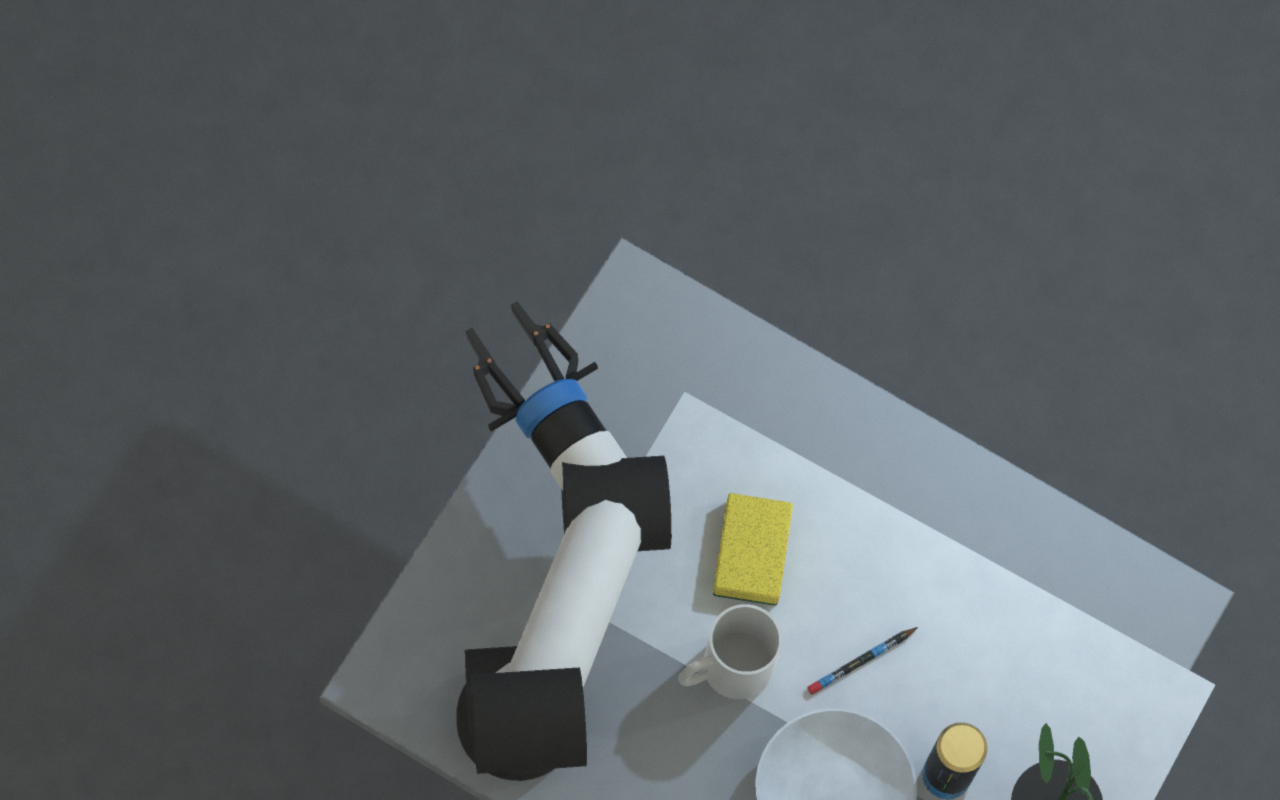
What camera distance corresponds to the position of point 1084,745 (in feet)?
12.710

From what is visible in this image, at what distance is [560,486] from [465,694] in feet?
0.804

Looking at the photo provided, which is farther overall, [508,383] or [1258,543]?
[1258,543]

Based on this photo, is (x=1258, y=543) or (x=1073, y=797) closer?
(x=1073, y=797)

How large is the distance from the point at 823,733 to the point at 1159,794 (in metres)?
0.843

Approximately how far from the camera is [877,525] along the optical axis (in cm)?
410.8

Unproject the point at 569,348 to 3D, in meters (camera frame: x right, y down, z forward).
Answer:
(-0.075, -0.055, 4.004)

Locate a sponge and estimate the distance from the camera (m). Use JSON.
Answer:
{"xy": [752, 549], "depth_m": 4.059}

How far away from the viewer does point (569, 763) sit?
3700 mm

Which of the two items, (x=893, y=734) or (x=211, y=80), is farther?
(x=211, y=80)

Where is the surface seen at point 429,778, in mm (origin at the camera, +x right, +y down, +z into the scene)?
(-261, 470, 4668)

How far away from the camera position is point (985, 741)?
3.899m

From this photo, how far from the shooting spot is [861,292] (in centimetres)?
490.7

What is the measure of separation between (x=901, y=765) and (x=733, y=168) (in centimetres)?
119.9

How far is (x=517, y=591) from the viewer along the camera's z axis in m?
4.064

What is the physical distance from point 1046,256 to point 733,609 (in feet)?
3.752

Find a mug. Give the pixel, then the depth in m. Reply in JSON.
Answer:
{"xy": [738, 653], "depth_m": 4.049}

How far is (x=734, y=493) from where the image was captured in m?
4.081

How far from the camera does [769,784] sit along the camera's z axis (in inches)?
156.90
